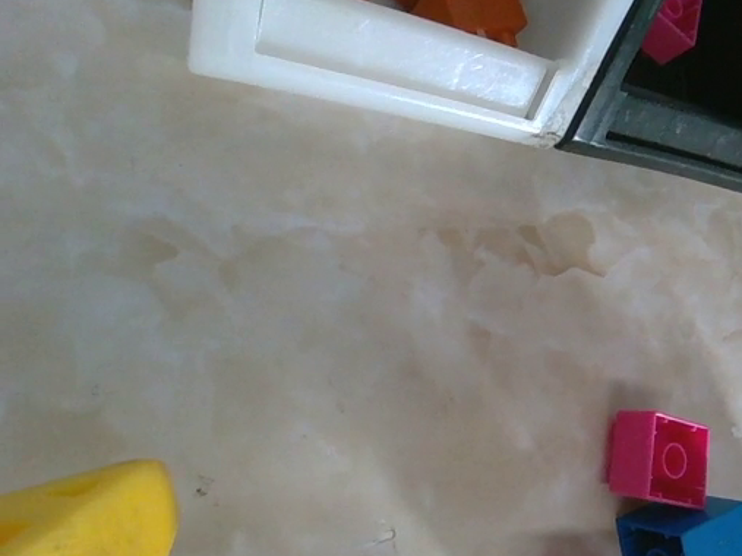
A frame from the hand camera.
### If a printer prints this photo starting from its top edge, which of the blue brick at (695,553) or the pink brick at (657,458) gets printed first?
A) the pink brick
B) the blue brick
A) the pink brick

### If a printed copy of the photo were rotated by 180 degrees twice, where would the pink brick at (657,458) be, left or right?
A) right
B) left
A) right

